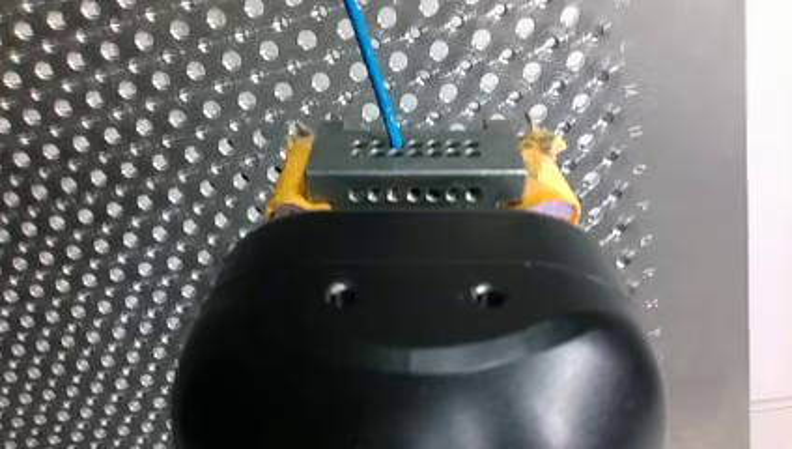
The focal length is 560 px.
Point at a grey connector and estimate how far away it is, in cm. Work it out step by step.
Pixel: (411, 184)
Endpoints: (307, 168), (523, 165)
Size in pixels = sqrt((523 - 307)**2 + (168 - 165)**2) = 216 px
Physical size ~ 4.6 cm
Depth = focal length * physical size / size in pixels = 560 * 4.6 / 216 = 11.9 cm
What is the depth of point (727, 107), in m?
0.265
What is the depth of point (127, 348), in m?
0.372
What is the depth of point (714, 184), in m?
0.281
